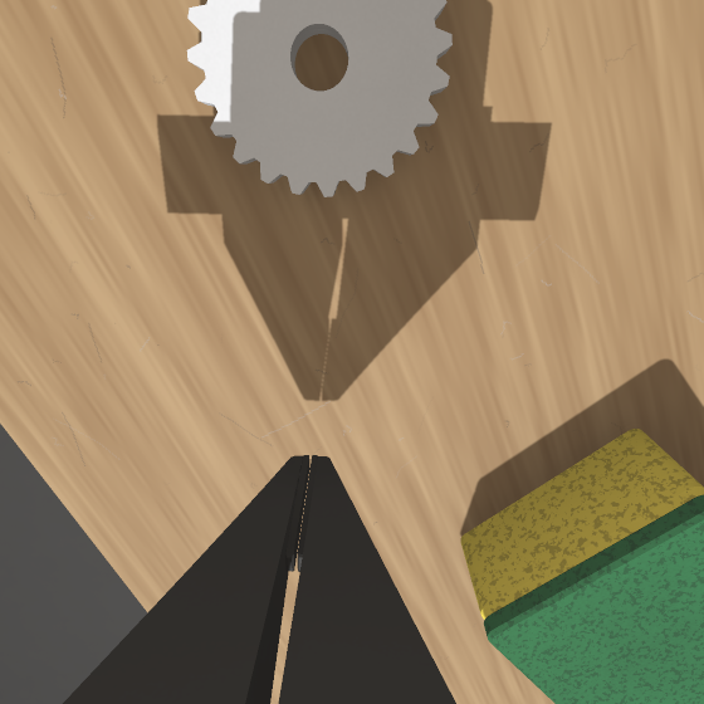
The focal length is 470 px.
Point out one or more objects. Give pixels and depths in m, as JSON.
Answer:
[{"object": "sponge", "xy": [600, 580], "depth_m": 0.113}, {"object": "gear", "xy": [333, 118], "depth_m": 0.103}]

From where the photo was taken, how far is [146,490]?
149 millimetres

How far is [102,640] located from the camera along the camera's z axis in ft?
3.407

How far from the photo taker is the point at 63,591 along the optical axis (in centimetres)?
98.7

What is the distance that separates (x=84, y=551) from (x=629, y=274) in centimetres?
110.8

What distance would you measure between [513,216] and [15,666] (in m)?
1.458

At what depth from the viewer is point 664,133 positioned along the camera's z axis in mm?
111

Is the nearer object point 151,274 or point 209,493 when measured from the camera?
point 151,274

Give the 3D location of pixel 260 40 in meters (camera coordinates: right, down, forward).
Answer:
(-0.019, -0.065, 0.098)

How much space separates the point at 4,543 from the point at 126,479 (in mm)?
1067

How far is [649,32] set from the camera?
103 millimetres

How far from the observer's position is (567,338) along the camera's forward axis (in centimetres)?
13.0

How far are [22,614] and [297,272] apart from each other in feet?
4.167

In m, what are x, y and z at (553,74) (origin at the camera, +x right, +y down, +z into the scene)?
(0.046, -0.063, 0.107)

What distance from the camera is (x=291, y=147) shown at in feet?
0.345

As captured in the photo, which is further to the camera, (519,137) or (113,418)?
(113,418)

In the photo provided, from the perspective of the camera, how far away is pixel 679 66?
10.6 cm

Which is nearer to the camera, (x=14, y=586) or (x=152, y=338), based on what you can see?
(x=152, y=338)
